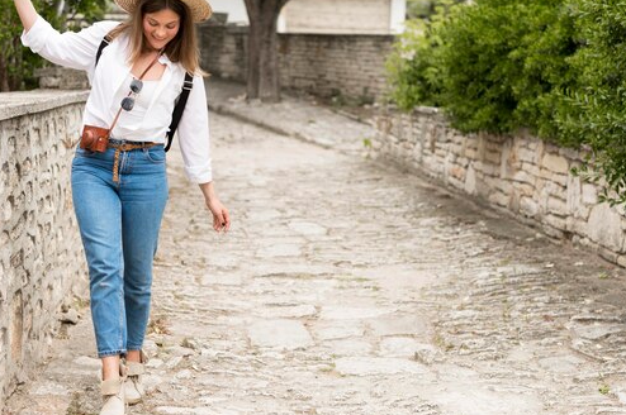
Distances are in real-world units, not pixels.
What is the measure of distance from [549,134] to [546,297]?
223cm

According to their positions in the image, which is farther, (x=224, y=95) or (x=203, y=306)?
(x=224, y=95)

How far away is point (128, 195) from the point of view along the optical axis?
4.49 metres

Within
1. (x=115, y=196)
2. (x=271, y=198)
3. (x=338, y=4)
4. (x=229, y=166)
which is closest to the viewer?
(x=115, y=196)

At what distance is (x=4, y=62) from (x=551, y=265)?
14.8 feet

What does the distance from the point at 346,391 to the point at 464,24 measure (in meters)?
6.13

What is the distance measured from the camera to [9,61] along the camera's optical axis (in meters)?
8.23

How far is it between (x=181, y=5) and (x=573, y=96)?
4464 millimetres

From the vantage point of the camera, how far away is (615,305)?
22.1ft

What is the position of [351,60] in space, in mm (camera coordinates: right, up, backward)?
(839, 3207, -22443)

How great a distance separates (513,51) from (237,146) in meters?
8.22

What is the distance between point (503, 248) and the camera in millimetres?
8724

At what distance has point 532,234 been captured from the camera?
9.24m

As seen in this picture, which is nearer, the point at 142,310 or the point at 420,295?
the point at 142,310

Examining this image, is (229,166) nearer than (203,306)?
No

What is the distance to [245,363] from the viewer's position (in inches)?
219

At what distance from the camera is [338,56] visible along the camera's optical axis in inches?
896

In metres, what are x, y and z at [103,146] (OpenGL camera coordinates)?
(-0.89, 0.26, -4.35)

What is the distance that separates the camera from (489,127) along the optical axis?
33.5ft

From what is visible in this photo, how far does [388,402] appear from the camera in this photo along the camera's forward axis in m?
4.94

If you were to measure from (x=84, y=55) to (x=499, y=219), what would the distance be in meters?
6.32

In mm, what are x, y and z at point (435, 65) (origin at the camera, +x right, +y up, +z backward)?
(1472, 1716, -12466)

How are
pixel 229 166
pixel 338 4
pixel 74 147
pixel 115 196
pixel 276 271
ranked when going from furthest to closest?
1. pixel 338 4
2. pixel 229 166
3. pixel 276 271
4. pixel 74 147
5. pixel 115 196
